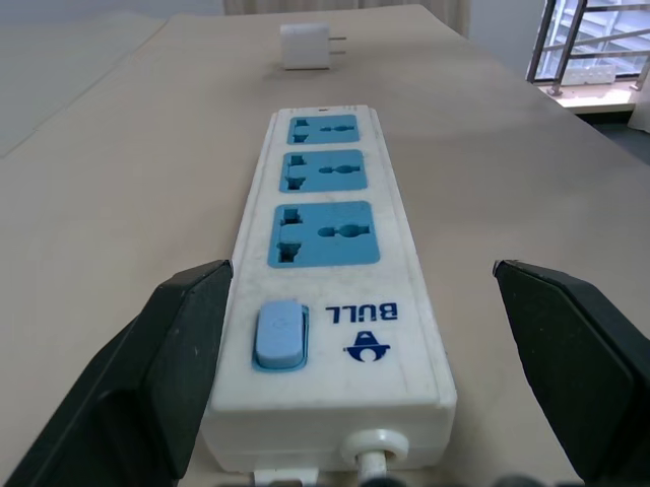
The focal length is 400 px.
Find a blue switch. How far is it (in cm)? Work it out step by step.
Pixel: (279, 333)
Edges: (255, 335), (308, 335)
Span in pixels = 308 - 255 = 53 px
True span ≈ 1.3 cm
Depth = focal length · true span / span in pixels = 400 · 1.3 / 53 = 9.8 cm
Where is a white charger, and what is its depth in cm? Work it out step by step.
Pixel: (305, 47)
Edges: (281, 47), (331, 45)
Span in pixels = √((331 - 281)² + (47 - 45)²) = 50 px
True span ≈ 4.6 cm
Depth = focal length · true span / span in pixels = 400 · 4.6 / 50 = 36.8 cm
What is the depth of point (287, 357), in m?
0.091
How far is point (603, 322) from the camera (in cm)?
6.7
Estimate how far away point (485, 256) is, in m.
0.165
